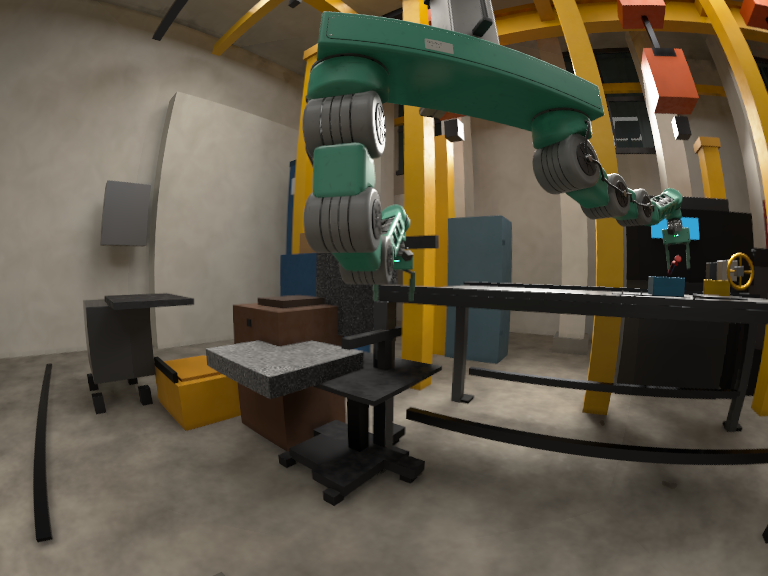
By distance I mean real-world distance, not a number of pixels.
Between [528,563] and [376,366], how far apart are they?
101.7 cm

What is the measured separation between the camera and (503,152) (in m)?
4.832

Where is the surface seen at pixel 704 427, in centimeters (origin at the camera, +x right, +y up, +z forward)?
(201.6, -87.8, 119.3)

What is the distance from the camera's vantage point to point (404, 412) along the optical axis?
2.015 meters

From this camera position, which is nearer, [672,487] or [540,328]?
[672,487]

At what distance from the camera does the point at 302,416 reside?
1.541 m

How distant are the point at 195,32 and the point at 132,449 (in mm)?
5333

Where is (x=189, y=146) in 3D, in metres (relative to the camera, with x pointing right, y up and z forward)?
(-2.426, 1.765, 3.293)

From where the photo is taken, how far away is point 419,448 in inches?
60.87

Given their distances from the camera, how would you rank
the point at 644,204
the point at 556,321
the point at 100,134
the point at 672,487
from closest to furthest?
the point at 644,204 < the point at 672,487 < the point at 100,134 < the point at 556,321

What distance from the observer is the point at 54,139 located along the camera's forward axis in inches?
80.83

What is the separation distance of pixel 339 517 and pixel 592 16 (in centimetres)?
487.8

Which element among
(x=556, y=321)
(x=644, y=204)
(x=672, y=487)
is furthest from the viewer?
(x=556, y=321)

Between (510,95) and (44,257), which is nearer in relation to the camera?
(510,95)

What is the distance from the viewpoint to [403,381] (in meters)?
1.240

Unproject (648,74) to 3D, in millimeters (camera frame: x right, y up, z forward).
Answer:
(2444, 1973, 1826)

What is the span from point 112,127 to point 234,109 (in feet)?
5.663

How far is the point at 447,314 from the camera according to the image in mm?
3427

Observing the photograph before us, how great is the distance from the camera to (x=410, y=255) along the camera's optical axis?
0.932m

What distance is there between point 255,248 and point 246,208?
574mm

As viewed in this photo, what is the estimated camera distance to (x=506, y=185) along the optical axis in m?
4.850

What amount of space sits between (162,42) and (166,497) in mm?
5217

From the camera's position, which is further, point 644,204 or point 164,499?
point 164,499
